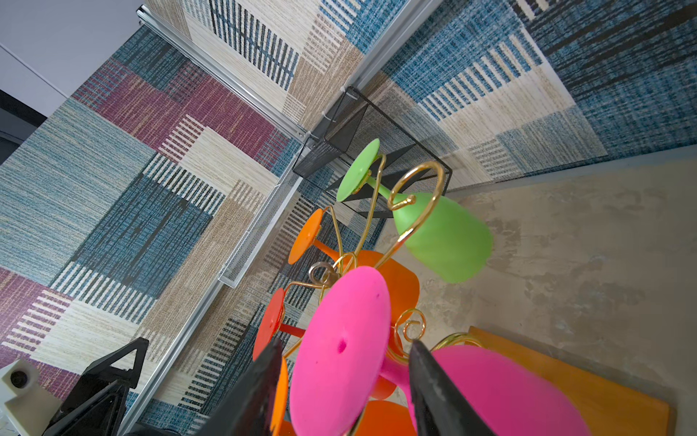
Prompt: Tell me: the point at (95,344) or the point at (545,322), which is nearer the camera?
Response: The point at (545,322).

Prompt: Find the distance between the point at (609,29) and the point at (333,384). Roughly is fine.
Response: 46 centimeters.

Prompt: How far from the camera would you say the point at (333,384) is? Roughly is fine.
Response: 11 centimeters.

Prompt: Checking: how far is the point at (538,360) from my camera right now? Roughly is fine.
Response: 32 centimeters.

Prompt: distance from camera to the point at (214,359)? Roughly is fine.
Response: 73 centimeters.

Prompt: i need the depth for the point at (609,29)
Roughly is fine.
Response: 29 centimeters.

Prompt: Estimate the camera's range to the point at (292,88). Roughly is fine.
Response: 67 centimeters.

